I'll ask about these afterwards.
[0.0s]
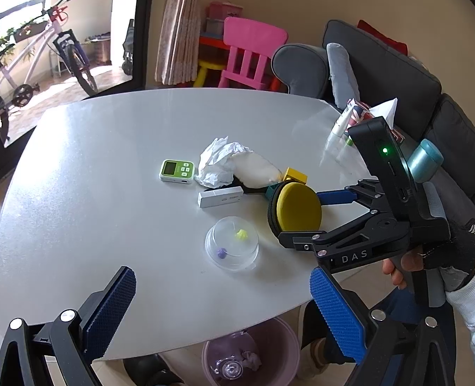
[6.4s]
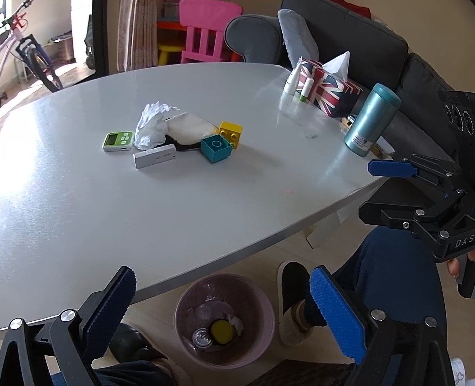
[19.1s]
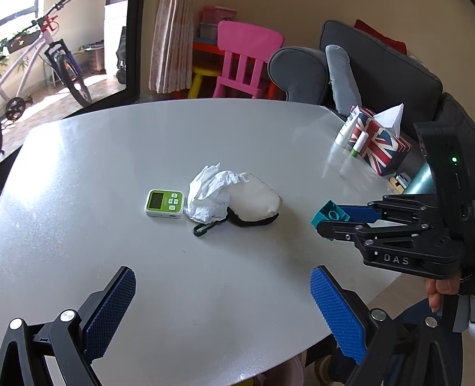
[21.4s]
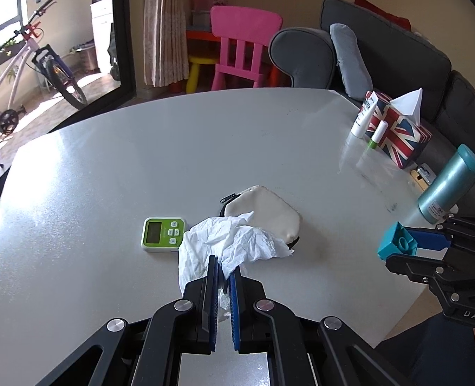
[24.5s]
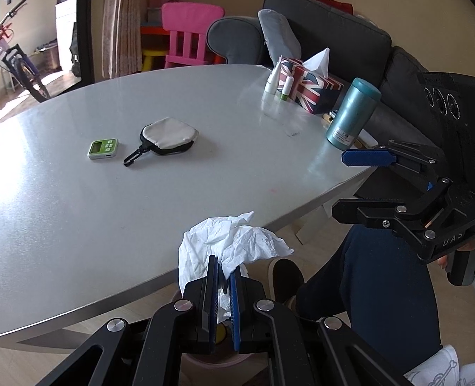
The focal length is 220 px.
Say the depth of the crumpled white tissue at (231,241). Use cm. That's 11.4 centimetres.
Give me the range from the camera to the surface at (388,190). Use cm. Looks like 93.4 centimetres.
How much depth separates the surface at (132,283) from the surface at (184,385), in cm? Close to 19.4 centimetres.
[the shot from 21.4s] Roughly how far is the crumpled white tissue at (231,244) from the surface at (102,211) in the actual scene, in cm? I get 19.6 centimetres.
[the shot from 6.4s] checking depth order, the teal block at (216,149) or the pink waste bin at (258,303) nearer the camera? Should be the teal block.
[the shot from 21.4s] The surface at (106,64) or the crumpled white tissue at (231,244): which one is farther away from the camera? The surface at (106,64) is farther.
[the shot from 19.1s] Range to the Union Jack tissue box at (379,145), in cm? Approximately 42.6 centimetres.
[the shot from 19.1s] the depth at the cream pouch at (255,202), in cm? It's roughly 27.3 centimetres from the lens.
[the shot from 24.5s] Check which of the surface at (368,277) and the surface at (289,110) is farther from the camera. It would be the surface at (289,110).
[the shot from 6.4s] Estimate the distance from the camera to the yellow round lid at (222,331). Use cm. I'd estimate 50.1 centimetres.
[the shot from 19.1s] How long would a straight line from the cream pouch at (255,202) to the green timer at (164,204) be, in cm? Looks like 11.4 centimetres.
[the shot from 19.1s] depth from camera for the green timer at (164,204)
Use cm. I'd say 25.2 centimetres.
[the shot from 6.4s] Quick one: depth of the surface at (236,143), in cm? Looks like 31.7 centimetres.
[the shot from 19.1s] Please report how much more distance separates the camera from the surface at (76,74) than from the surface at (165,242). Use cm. About 79.6 centimetres.
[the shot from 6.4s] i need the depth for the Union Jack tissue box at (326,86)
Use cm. Around 46.4 centimetres.
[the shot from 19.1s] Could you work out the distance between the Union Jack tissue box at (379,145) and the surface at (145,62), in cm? About 142.3 centimetres.
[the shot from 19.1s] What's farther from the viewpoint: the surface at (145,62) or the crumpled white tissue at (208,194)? The surface at (145,62) is deeper.
